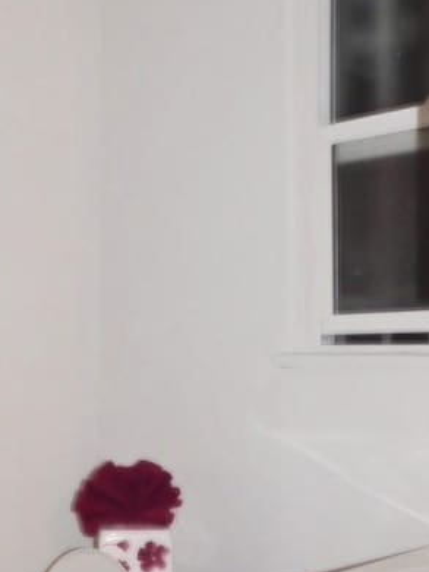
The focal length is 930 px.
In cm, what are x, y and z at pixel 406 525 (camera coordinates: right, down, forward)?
(39, 49, 190)

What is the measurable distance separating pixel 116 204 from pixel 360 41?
0.76m

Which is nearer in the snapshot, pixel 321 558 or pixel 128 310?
pixel 321 558

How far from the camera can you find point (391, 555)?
189 cm

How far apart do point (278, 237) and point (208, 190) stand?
249 millimetres

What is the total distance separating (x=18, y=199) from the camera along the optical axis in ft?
7.74

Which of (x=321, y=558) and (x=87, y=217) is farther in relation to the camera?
(x=87, y=217)

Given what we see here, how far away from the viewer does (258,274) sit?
2.20 metres

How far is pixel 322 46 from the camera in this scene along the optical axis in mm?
2198

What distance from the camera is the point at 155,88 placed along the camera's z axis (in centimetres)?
245

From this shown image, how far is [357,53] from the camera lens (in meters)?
2.19

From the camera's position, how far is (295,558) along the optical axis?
81.5 inches

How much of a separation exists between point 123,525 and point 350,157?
1.00 metres

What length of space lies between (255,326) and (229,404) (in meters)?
0.20

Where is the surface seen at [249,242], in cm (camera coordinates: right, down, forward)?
(8, -10, 222)

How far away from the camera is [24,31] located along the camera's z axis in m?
2.41

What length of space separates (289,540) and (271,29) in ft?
3.85

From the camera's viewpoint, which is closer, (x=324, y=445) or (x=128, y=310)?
(x=324, y=445)

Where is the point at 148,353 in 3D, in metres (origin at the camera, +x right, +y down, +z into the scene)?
(-0.17, 0.18, 2.41)

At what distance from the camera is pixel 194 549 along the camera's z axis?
7.44 feet

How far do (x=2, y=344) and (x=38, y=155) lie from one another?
0.51 meters
